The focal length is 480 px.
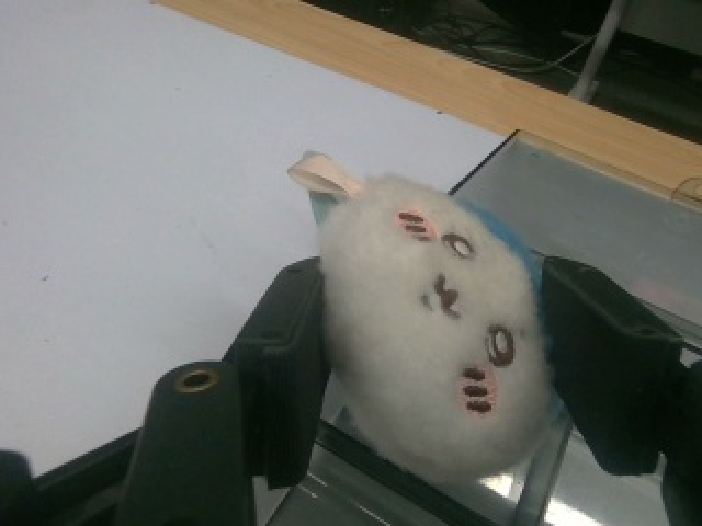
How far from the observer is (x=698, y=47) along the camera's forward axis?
124.3 cm

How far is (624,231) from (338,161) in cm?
13.2

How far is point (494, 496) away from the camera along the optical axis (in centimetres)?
13.1

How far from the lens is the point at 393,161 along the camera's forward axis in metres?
0.226

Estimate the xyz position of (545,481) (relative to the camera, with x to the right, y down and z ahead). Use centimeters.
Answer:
(5.7, 6.4, 13.6)

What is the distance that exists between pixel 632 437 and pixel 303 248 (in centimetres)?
14.0

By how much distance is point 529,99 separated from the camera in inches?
11.79

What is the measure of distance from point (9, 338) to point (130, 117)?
123mm

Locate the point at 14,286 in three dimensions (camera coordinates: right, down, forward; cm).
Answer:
(-11.7, 0.8, 17.5)

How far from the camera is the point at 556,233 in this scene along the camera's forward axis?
0.649 feet

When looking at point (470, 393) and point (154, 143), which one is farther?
point (154, 143)

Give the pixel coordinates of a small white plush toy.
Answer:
[437,329]

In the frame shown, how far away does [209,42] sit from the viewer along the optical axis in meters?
0.289

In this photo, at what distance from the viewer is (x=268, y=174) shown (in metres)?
0.218

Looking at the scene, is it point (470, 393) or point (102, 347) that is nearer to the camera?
point (470, 393)

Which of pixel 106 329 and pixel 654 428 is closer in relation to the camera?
pixel 654 428

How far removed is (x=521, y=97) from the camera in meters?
0.301

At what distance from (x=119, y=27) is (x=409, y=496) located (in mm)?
306
